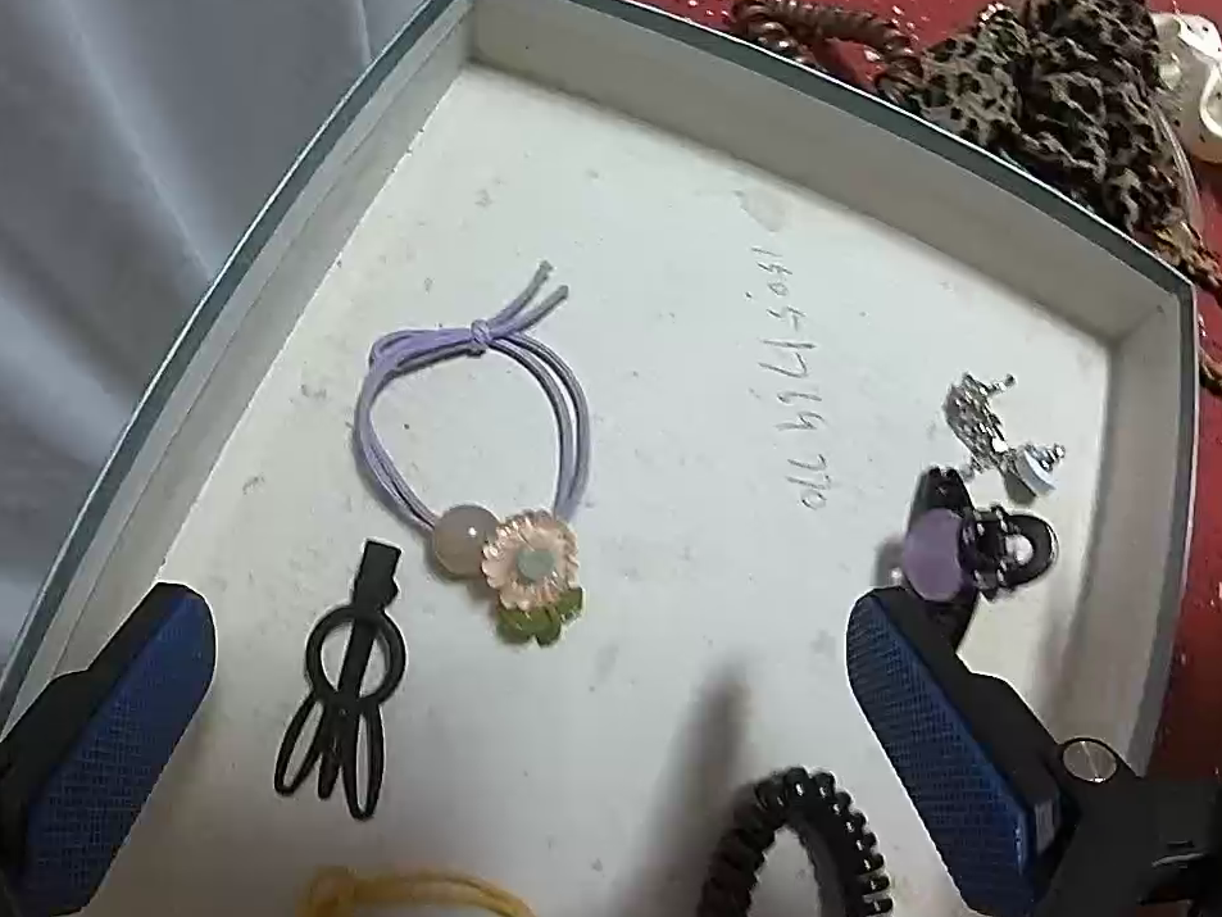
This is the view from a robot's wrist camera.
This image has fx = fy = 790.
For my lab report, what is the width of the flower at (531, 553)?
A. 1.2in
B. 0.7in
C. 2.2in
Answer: B
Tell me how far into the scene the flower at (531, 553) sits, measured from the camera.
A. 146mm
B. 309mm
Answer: A
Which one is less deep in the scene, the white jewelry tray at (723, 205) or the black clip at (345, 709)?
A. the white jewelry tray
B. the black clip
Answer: B
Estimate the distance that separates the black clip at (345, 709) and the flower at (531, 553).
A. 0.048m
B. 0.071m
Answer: A
